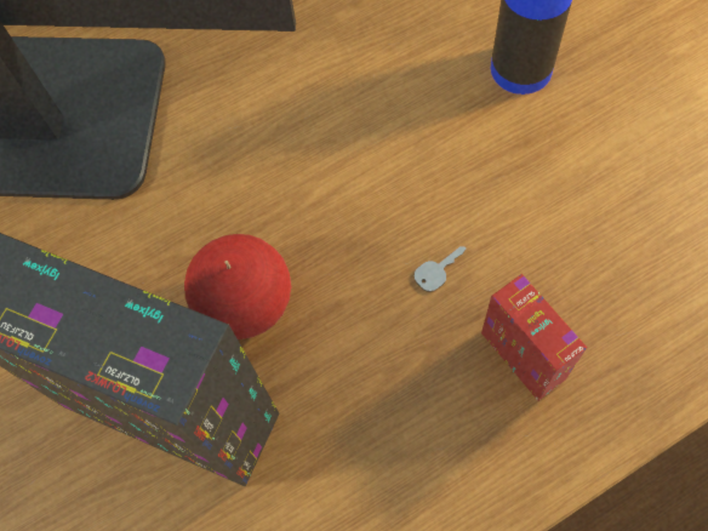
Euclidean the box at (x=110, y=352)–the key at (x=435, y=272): 31.5 cm
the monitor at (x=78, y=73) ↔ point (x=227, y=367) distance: 42.6 cm
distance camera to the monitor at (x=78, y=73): 79.9 cm
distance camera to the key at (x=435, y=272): 70.7 cm
